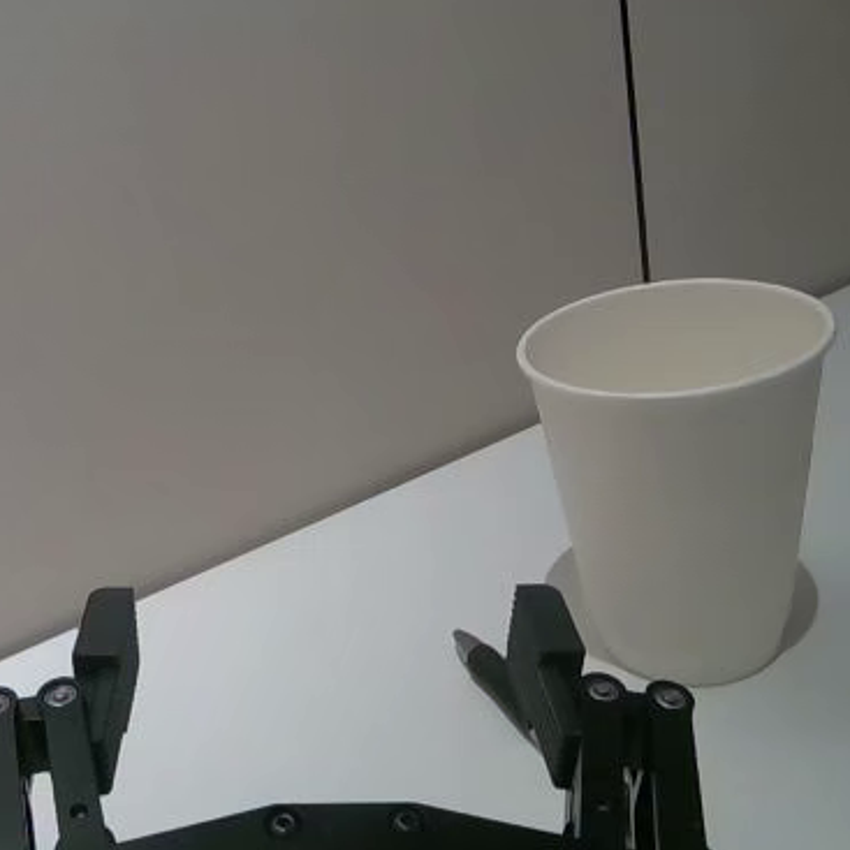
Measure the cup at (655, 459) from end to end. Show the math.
Physical span ≈ 13.0 cm
Endpoints: (623, 666), (684, 282)
Span in the image = √((684 - 623)² + (666 - 282)²) = 389 px
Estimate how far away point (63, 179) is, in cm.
35.0
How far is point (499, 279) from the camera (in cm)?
44.5
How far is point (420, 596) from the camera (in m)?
0.372
